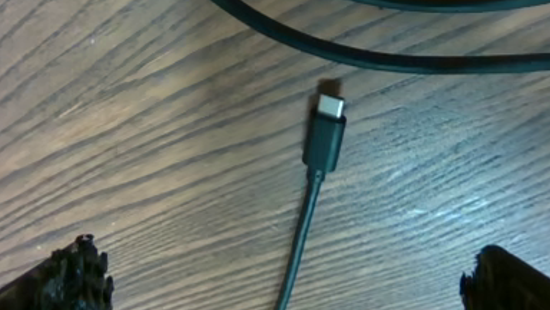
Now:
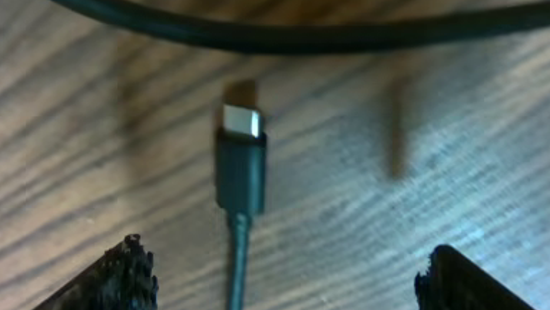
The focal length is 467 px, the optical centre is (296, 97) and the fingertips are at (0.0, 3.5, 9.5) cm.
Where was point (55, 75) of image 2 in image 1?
[203, 60]
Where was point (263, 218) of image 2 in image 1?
[332, 175]
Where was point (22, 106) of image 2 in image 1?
[175, 79]
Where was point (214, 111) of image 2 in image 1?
[309, 96]
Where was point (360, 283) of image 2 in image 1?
[392, 231]
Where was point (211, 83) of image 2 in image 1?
[310, 78]
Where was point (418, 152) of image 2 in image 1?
[448, 140]
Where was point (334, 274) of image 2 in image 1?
[374, 223]
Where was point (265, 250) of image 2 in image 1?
[328, 199]
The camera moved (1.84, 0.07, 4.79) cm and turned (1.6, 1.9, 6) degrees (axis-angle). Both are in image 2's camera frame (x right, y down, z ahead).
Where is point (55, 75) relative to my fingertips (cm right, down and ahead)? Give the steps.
In image 1: (203, 60)
Lens distortion: small
Corrected for the turn = (203, 60) rotated by (-1.6, -1.9, -6) degrees = (184, 84)
Disparity in x = 184 − 55 = 129 px
Pixels from centre = 184 − 296 = -112 px
Depth = (focal length × move right − pixels from centre × move ahead) ÷ disparity = (467 × 1.84 − (-112) × 4.79) ÷ 129 = (859.28 − (-536.48)) ÷ 129 = 1395.76 ÷ 129 = 10.8 cm
Right of the camera = (x − centre x) × depth ÷ focal length = (55 − 296) × 10.8 ÷ 467 = -5.6 cm
Down from the camera = (y − centre y) × depth ÷ focal length = (75 − 97) × 10.8 ÷ 467 = -0.5 cm
From the fingertips = (right, down, depth) − fingertips = (-5.6, -0.5, 10.8) − (0.0, 3.5, 9.5) = (-5.6, -4.0, 1.3) cm
Is that point where the fingertips would close? no
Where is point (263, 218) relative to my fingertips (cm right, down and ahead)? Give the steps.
In image 1: (332, 175)
Lens distortion: small
Corrected for the turn = (332, 175) rotated by (-1.6, -1.9, -6) degrees = (325, 185)
Disparity in x = 325 − 263 = 62 px
Pixels from centre = 325 − 296 = 29 px
Depth = (focal length × move right − pixels from centre × move ahead) ÷ disparity = (467 × 1.84 − 29 × 4.79) ÷ 62 = (859.28 − 138.91) ÷ 62 = 720.37 ÷ 62 = 11.6 cm
Right of the camera = (x − centre x) × depth ÷ focal length = (263 − 296) × 11.6 ÷ 467 = -0.8 cm
Down from the camera = (y − centre y) × depth ÷ focal length = (218 − 97) × 11.6 ÷ 467 = 3.0 cm
From the fingertips = (right, down, depth) − fingertips = (-0.8, 3.0, 11.6) − (0.0, 3.5, 9.5) = (-0.8, -0.5, 2.1) cm
Is that point where the fingertips would close? no
